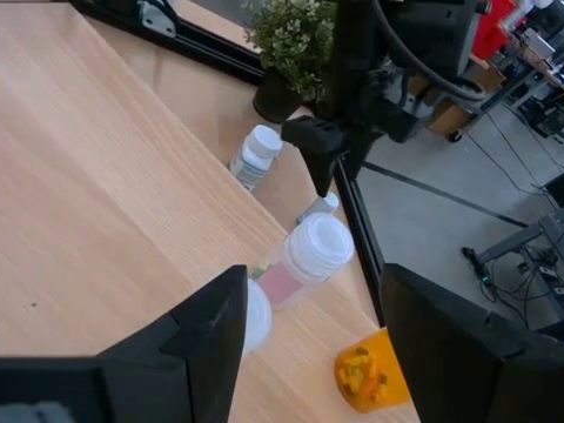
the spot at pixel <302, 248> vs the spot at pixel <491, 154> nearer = spot at pixel <302, 248>
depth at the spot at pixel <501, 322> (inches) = 2.7
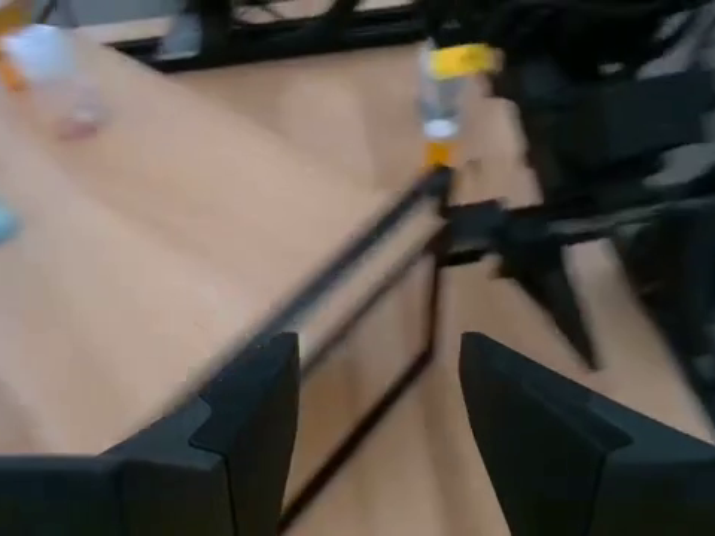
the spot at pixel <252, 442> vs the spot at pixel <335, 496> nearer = spot at pixel <252, 442>
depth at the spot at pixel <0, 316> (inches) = 9.0
